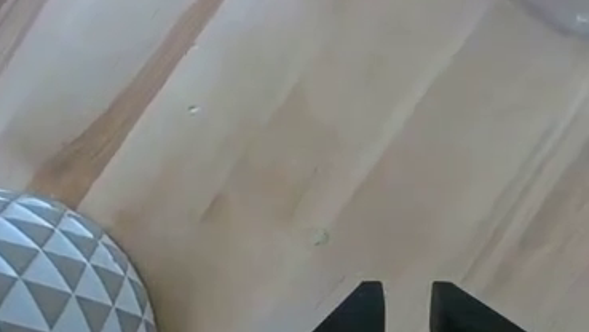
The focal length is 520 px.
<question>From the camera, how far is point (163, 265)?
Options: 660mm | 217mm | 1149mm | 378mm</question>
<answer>217mm</answer>
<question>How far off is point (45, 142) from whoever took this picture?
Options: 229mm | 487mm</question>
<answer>229mm</answer>
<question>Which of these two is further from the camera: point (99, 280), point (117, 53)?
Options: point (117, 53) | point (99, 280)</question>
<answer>point (117, 53)</answer>
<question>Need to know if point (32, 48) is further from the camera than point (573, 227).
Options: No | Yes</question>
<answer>Yes</answer>
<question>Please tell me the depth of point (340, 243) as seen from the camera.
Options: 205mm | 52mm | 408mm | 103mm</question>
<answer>205mm</answer>
